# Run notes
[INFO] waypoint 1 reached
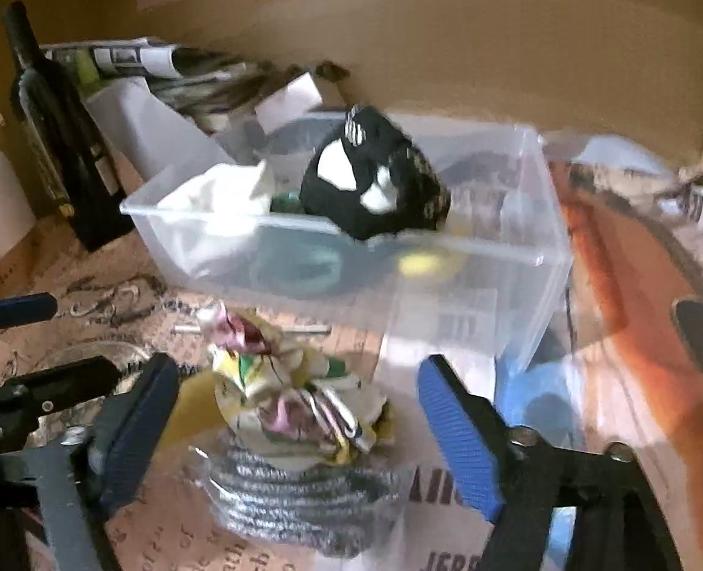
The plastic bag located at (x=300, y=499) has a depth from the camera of 111 millimeters.
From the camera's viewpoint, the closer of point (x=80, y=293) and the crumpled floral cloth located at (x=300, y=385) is the crumpled floral cloth located at (x=300, y=385).
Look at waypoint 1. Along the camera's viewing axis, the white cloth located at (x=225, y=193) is 223 millimeters out.
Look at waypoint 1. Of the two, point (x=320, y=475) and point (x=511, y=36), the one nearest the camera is point (x=320, y=475).
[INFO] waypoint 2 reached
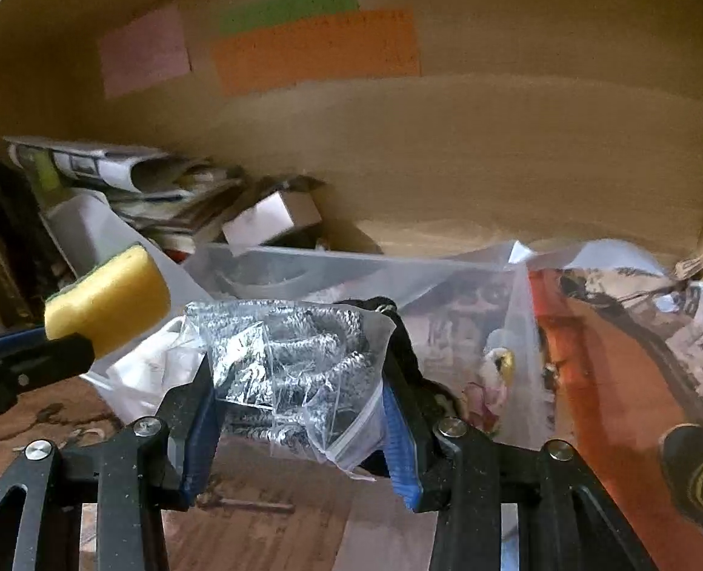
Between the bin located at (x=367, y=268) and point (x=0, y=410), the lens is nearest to point (x=0, y=410).
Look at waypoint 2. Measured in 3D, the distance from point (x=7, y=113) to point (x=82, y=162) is 198 millimeters.
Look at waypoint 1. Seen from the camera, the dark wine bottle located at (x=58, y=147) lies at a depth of 256 millimeters.
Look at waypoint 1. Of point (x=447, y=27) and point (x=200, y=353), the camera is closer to point (x=200, y=353).
